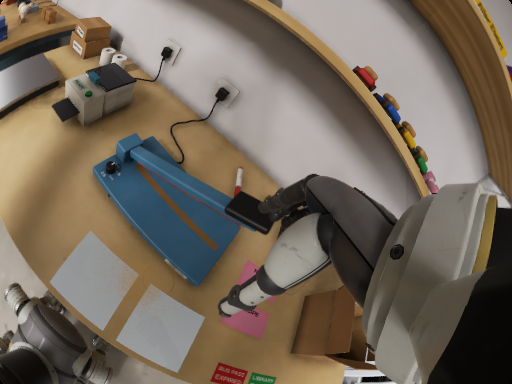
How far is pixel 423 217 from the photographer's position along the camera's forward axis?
0.035m

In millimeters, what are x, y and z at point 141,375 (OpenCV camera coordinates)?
(-665, 1065, 593)

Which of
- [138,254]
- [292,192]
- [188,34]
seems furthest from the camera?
[188,34]

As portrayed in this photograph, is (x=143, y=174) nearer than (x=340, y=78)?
Yes

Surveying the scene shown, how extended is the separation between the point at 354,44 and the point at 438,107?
0.334 m

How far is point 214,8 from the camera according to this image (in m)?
0.403

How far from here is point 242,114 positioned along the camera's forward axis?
62.9 centimetres

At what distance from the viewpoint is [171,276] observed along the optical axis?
1.173 feet

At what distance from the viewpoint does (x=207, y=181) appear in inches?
21.65

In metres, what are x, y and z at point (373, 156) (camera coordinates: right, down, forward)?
(0.400, -0.121, 0.559)

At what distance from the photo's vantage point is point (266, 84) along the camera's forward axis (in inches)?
21.17

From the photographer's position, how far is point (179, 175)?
34.1 cm

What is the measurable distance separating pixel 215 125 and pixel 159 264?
1.742 feet

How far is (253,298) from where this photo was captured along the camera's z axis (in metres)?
0.093

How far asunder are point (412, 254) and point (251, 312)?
0.489 meters

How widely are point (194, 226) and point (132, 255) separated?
0.521 ft

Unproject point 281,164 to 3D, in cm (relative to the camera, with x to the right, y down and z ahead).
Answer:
(9.5, -10.3, 70.6)

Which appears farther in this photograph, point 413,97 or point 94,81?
point 413,97

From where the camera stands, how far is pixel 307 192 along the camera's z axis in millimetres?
102

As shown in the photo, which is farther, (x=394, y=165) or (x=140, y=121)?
(x=394, y=165)

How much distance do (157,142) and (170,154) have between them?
0.188ft

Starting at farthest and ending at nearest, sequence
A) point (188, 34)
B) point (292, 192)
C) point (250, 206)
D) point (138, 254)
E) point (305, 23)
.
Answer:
point (188, 34)
point (305, 23)
point (138, 254)
point (250, 206)
point (292, 192)

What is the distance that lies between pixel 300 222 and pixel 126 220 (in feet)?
1.347
